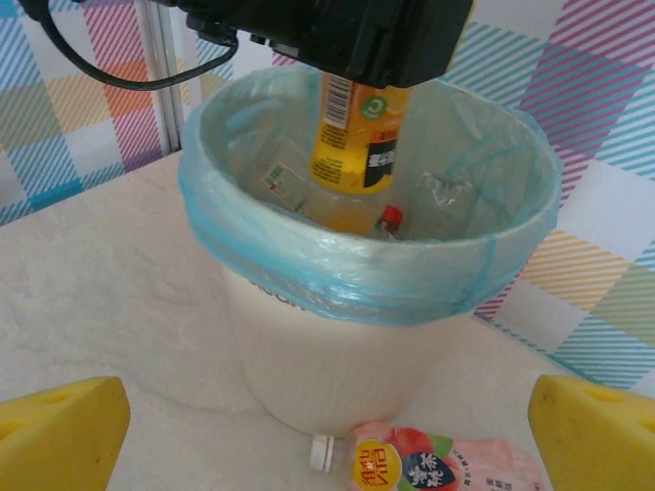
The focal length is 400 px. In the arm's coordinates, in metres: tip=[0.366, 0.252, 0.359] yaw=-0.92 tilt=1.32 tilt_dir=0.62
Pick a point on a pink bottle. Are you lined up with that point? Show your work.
Pink bottle: pixel (439, 464)
Where the gripper would land if lowered straight down: below the picture
Gap right in the picture ≈ 0.135 m
Gap up in the picture ≈ 0.095 m
Picture right, in the arm's axes = (cos(yaw), sin(yaw)) = (cos(-0.92), sin(-0.92)) = (0.606, -0.796)
Picture up, in the arm's axes = (-sin(yaw), cos(yaw)) = (0.796, 0.606)
Move = gap right × picture right + gap up × picture up = 0.135 × (0.606, -0.796) + 0.095 × (0.796, 0.606) = (0.157, -0.050) m
Target = tip + move = (0.366, 0.252) + (0.157, -0.050) = (0.523, 0.202) m
Length of the move = √(0.157² + (-0.050)²) = 0.165 m
Lined up (within 0.02 m)? 0.165 ≥ 0.02, so no
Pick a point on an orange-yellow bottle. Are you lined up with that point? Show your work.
Orange-yellow bottle: pixel (354, 134)
Where the gripper would land if lowered straight down: below the picture
Gap right in the picture ≈ 0.021 m
Gap up in the picture ≈ 0.189 m
Picture right, in the arm's axes = (cos(yaw), sin(yaw)) = (cos(-0.92), sin(-0.92)) = (0.606, -0.796)
Picture up, in the arm's axes = (-sin(yaw), cos(yaw)) = (0.796, 0.606)
Move = gap right × picture right + gap up × picture up = 0.021 × (0.606, -0.796) + 0.189 × (0.796, 0.606) = (0.163, 0.098) m
Target = tip + move = (0.366, 0.252) + (0.163, 0.098) = (0.529, 0.350) m
Length of the move = √(0.163² + 0.098²) = 0.190 m
Lined up (within 0.02 m)? 0.190 ≥ 0.02, so no
